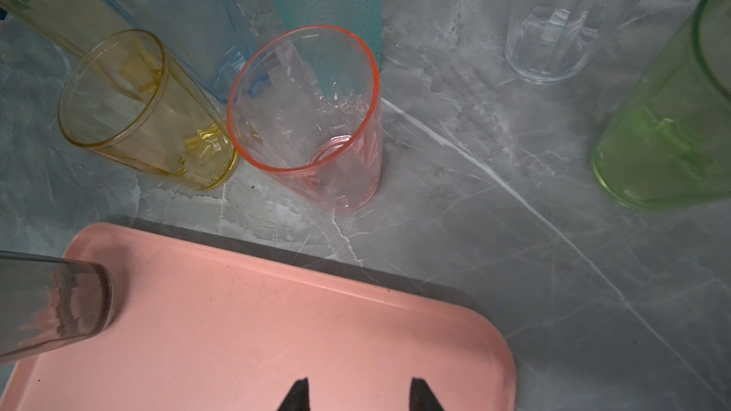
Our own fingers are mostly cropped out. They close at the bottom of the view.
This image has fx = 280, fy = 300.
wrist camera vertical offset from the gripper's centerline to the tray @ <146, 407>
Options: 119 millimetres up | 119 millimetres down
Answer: 119 millimetres down
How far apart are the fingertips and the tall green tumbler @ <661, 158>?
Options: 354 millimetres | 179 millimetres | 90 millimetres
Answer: 179 millimetres
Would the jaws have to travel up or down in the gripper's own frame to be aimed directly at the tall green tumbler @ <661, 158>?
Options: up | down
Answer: up
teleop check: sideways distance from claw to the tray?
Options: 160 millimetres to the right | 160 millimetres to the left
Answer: 160 millimetres to the left
